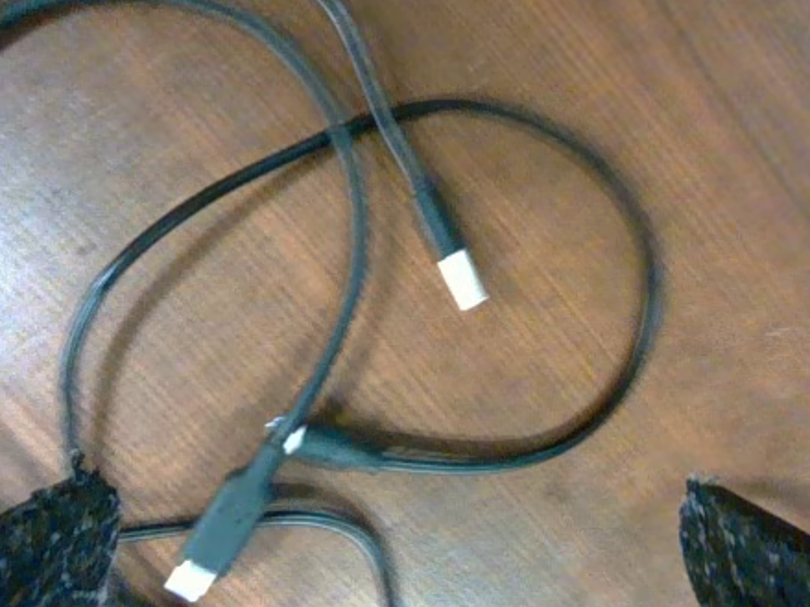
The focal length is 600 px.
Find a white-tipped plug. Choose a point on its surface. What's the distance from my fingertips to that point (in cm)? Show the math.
Where the fingertips would meet: pixel (406, 512), depth ~ 9.5 cm
White-tipped plug: pixel (458, 268), depth ~ 14.8 cm
Ahead = object depth - fingertip depth = 14.8 - 9.5 = 5.3 cm
Right of the fingertips ~ 1.2 cm
Down from the fingertips ~ -4.1 cm
Distance = sqrt(ahead**2 + right**2 + down**2) = sqrt(5.3**2 + 1.2**2 + (-4.1)**2) = 6.8 cm
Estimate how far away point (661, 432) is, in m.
0.16
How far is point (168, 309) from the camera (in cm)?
14.2
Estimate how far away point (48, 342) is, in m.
0.14
